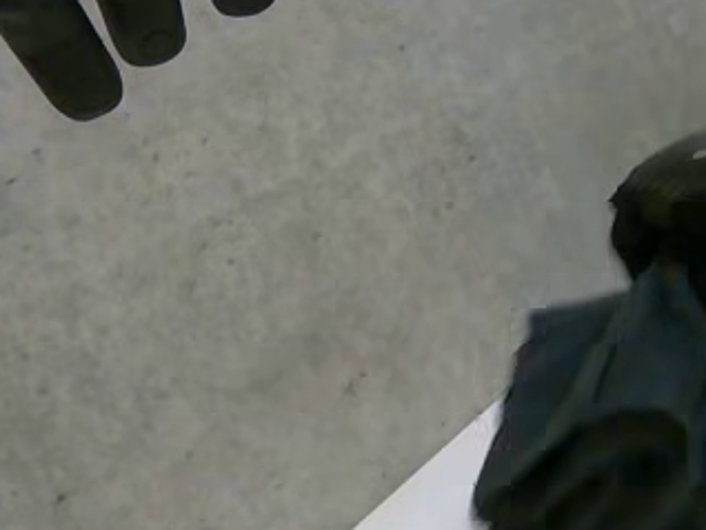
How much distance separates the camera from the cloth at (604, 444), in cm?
47.7 centimetres or so.
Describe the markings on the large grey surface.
Mottled, with small dark specks.
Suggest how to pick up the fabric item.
Pinch a loose fold and lift gently.
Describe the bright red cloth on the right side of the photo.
The cloth on the right isn't bright red; it's a dark bluish-grey.
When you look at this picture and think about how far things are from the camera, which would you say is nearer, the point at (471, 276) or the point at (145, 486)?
That would be the point at (145, 486).
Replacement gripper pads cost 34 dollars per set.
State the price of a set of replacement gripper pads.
34 dollars
